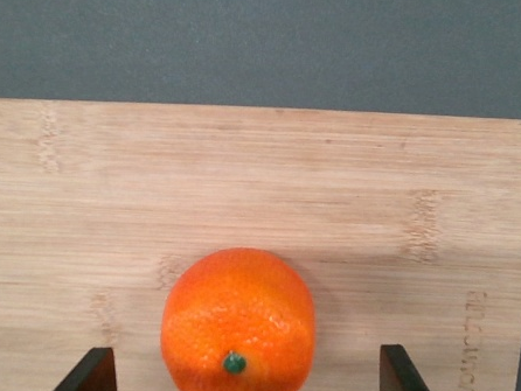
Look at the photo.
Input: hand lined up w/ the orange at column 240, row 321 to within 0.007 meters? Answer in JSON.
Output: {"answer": false}
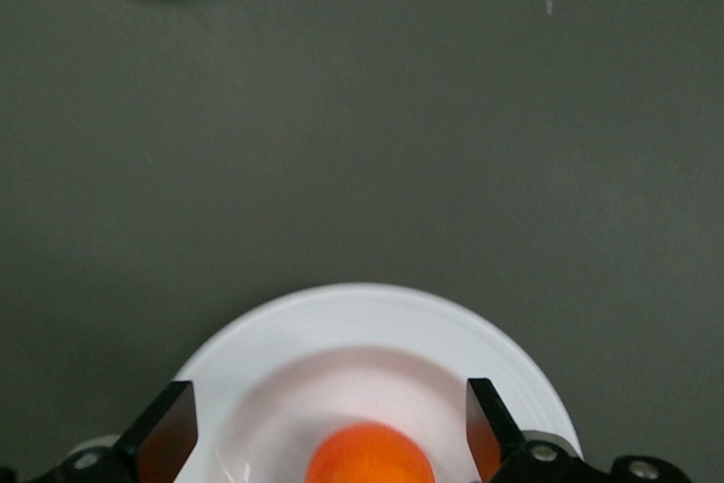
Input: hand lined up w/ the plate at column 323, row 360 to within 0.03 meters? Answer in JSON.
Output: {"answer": true}
